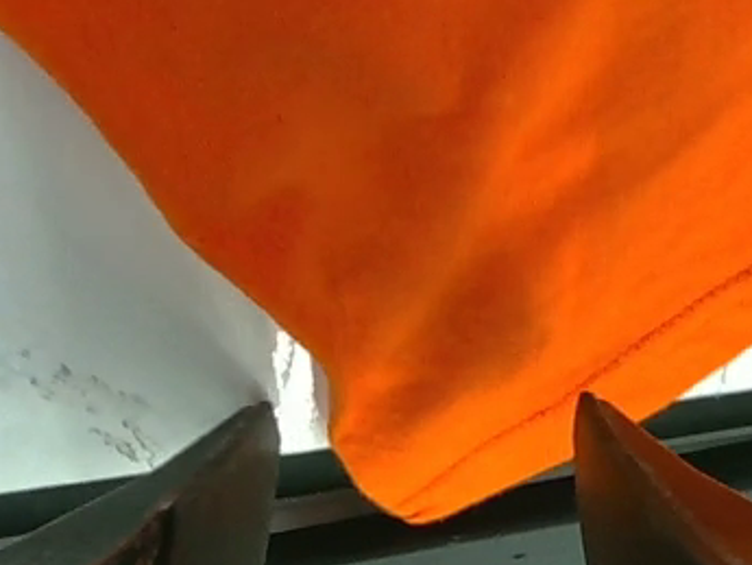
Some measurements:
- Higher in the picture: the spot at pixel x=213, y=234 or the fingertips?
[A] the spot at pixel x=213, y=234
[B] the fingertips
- A
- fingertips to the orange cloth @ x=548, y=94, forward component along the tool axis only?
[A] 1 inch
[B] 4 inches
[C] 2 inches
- A
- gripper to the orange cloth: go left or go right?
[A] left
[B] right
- B
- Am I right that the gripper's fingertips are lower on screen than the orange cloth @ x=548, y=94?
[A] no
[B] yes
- B
